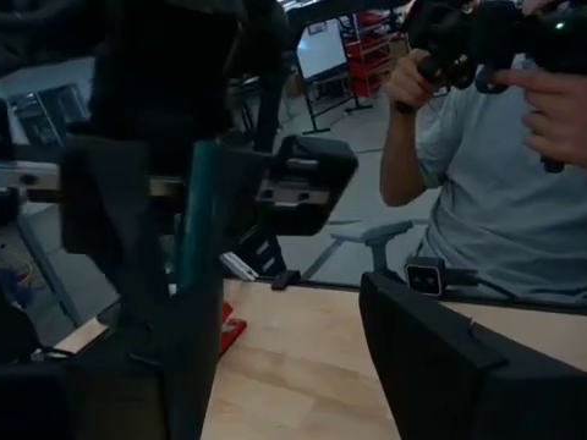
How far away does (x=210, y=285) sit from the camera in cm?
9.2

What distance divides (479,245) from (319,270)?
165.9cm

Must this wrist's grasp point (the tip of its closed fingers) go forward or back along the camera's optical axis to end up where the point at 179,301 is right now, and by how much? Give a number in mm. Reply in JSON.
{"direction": "back", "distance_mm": 28}

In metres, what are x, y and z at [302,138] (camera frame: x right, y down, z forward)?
(0.004, -0.039, 0.190)

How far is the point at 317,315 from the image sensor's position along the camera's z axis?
0.587 m

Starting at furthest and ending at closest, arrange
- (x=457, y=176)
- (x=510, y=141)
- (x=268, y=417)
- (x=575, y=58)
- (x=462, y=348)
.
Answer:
(x=457, y=176) → (x=510, y=141) → (x=268, y=417) → (x=575, y=58) → (x=462, y=348)

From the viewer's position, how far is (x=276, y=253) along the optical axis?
96.2 cm

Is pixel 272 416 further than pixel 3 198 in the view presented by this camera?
Yes

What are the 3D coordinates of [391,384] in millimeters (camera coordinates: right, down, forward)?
(22, 36, 89)

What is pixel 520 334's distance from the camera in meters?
0.457

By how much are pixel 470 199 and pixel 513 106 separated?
19.0cm

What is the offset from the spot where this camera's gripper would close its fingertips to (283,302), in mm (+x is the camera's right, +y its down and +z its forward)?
(-20, 114, 536)

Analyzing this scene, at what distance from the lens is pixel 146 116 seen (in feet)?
0.531

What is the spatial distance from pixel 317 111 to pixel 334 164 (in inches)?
202.45

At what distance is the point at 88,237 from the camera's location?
0.512ft

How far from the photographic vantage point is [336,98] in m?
5.125

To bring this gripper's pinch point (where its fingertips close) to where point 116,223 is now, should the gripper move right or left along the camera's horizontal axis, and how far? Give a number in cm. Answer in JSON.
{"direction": "left", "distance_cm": 6.4}

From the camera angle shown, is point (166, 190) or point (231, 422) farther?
point (231, 422)

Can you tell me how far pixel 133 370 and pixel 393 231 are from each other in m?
1.016

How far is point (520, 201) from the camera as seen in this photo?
0.765 meters

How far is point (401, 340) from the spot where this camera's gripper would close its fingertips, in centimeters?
3.4

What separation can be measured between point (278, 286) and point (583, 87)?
487 millimetres

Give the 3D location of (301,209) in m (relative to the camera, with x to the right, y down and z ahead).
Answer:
(0.004, -0.006, 0.218)

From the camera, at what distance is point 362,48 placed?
16.021 ft

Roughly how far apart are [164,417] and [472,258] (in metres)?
0.846

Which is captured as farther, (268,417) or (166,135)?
(268,417)

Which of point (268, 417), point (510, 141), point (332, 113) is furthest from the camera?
point (332, 113)
